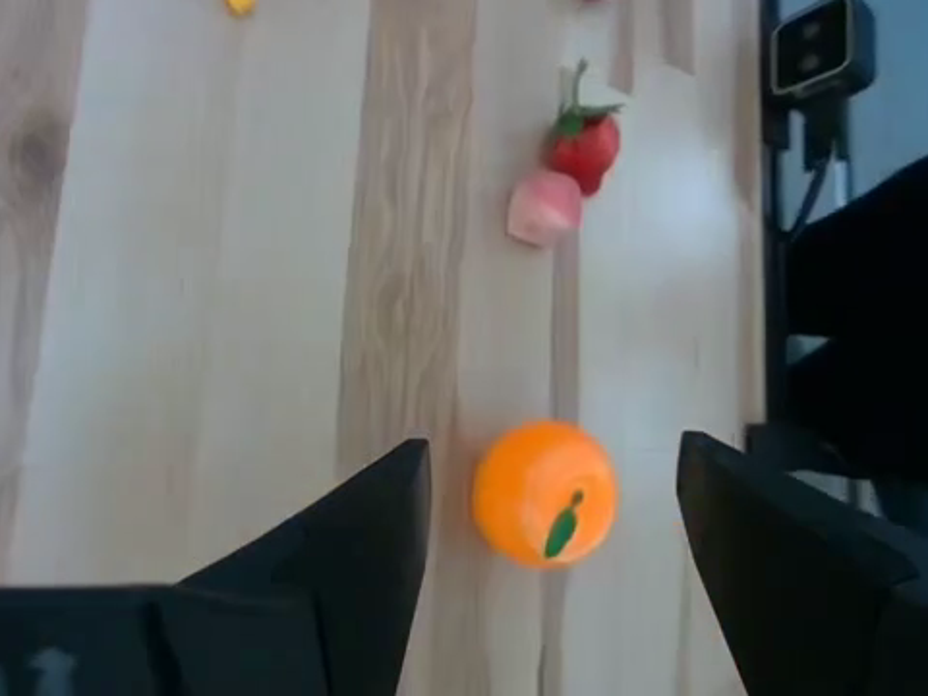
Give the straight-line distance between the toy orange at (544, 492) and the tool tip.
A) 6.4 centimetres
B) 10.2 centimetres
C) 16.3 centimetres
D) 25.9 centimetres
B
